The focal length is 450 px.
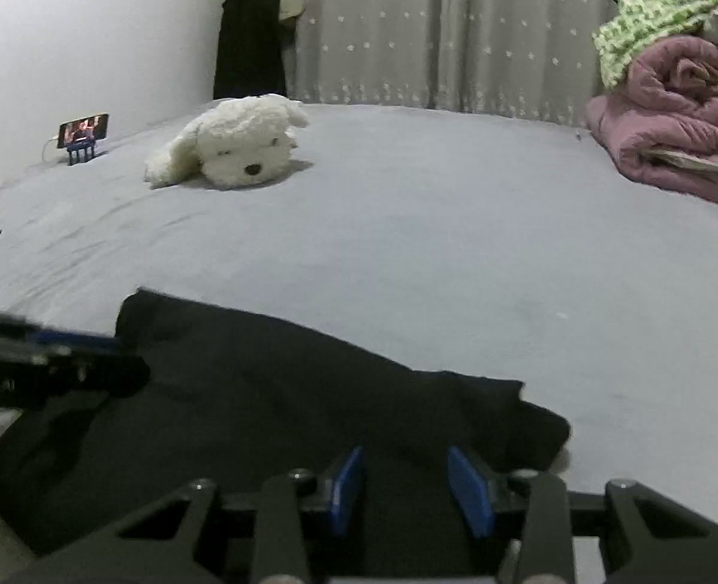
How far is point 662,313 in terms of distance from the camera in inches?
10.79

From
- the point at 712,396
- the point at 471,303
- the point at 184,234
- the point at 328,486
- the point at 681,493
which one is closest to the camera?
the point at 328,486

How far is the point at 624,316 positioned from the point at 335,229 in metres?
0.260

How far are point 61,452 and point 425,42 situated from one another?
255.0 centimetres

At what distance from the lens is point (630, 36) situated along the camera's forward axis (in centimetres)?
67.5

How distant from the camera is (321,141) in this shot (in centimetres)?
83.0

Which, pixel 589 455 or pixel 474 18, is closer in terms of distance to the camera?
pixel 589 455

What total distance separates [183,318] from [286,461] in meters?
0.116

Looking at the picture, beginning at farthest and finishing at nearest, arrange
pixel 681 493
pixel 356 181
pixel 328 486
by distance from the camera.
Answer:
1. pixel 356 181
2. pixel 681 493
3. pixel 328 486

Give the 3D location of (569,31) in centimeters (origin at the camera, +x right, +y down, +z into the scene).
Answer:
(103.1, -141.3, 186.1)

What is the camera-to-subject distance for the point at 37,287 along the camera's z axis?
0.342 meters

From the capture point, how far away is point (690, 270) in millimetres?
341

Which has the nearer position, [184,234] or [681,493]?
[681,493]

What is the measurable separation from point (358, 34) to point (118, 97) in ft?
4.460

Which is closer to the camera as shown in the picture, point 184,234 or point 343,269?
point 343,269

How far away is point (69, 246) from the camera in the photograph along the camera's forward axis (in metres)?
0.427

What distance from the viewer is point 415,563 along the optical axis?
4.56 inches

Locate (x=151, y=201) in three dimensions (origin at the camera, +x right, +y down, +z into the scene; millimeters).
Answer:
(-275, -125, 538)

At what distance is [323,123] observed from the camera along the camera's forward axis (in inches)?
41.31

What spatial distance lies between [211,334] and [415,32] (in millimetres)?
2494

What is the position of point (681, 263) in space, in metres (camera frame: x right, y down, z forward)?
(0.309, -0.038, 0.352)

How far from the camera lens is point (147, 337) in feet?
0.756
